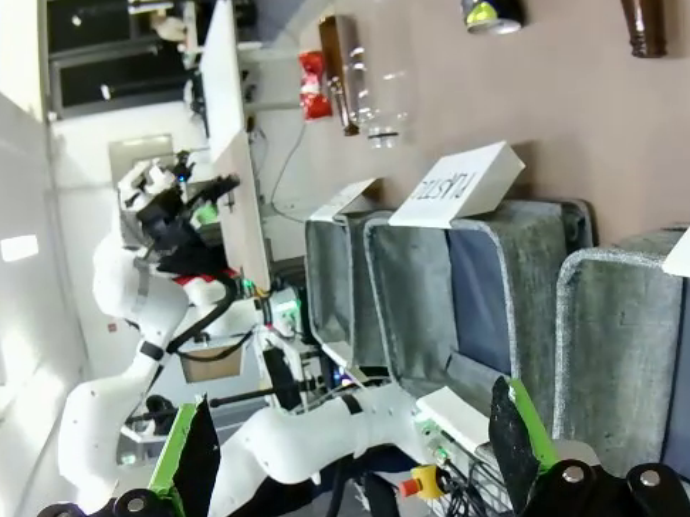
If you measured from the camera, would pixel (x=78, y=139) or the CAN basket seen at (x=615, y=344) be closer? The CAN basket seen at (x=615, y=344).
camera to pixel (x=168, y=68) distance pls 535cm.
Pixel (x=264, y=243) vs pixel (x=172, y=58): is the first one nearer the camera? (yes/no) Yes.
